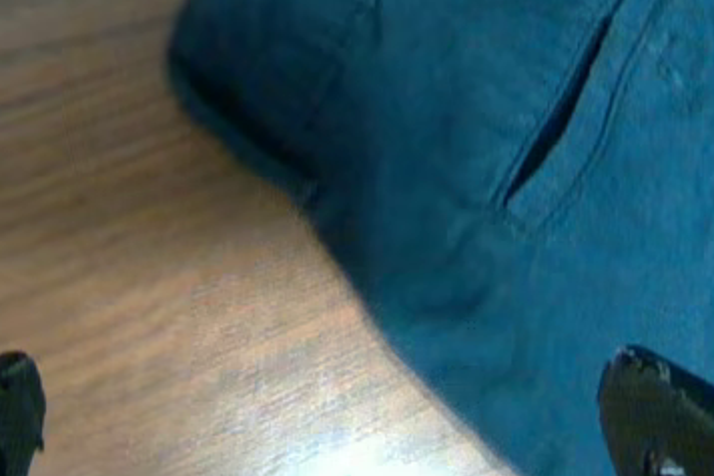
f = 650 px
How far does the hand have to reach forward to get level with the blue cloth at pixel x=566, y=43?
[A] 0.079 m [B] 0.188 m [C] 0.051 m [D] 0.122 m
D
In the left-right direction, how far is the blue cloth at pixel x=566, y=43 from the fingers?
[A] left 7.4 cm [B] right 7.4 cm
B
